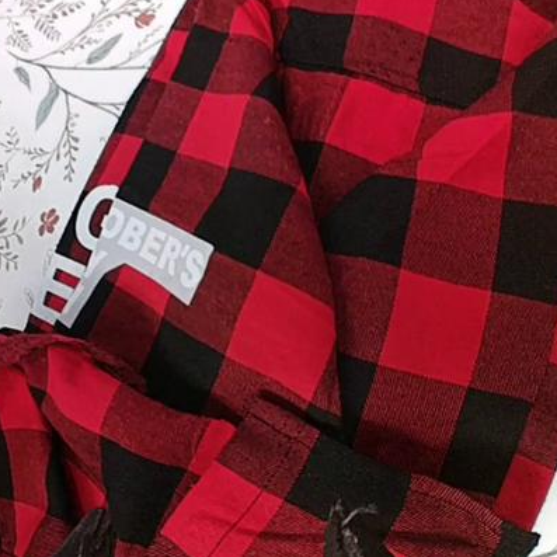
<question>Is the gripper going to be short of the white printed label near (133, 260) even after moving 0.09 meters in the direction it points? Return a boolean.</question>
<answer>True</answer>
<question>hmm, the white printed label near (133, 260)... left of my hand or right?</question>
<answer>Left.</answer>
